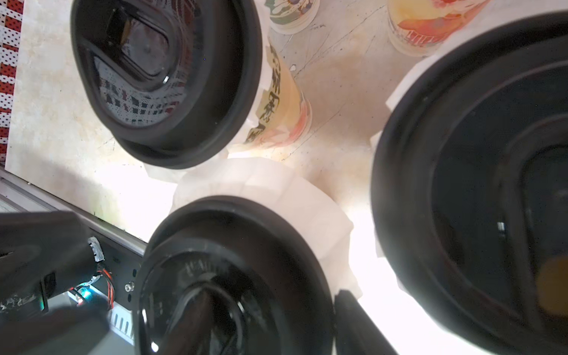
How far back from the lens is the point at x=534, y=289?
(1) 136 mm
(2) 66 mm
(2) 66 mm
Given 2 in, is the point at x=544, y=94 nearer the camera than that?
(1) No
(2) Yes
(1) No
